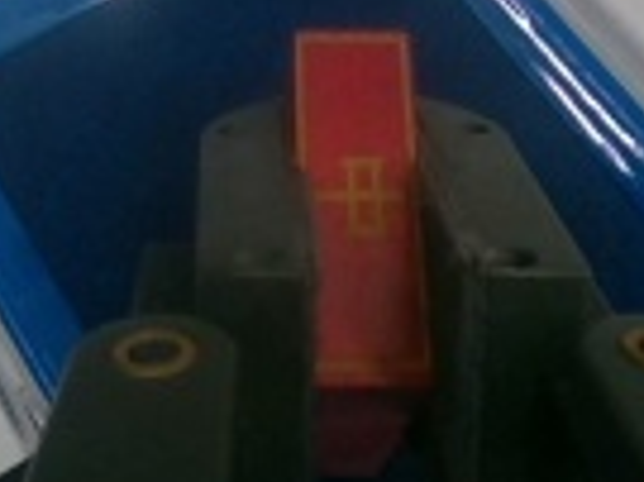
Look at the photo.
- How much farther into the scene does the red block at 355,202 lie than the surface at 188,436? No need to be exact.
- 27 millimetres
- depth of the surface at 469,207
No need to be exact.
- 86 millimetres
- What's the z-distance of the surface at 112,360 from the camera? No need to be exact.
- 71 millimetres
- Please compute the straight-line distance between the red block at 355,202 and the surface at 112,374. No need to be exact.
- 30 millimetres
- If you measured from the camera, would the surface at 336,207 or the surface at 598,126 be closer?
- the surface at 336,207
